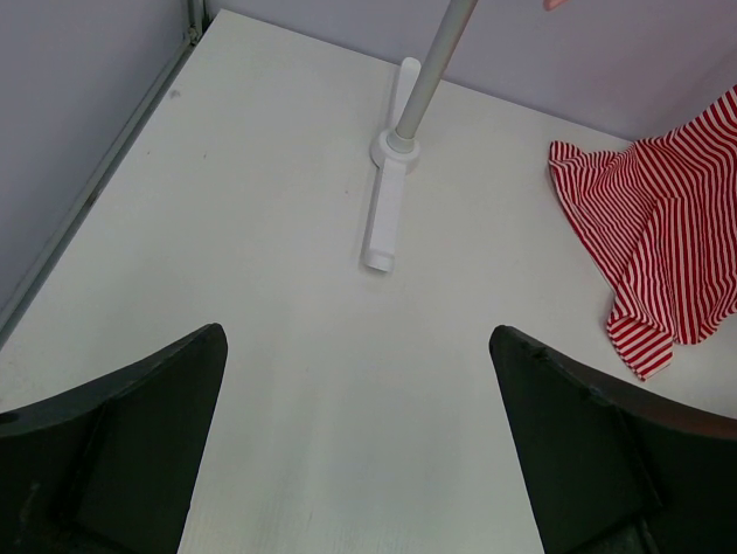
Question: Do you have the table in sight? Reply YES or NO.
Answer: YES.

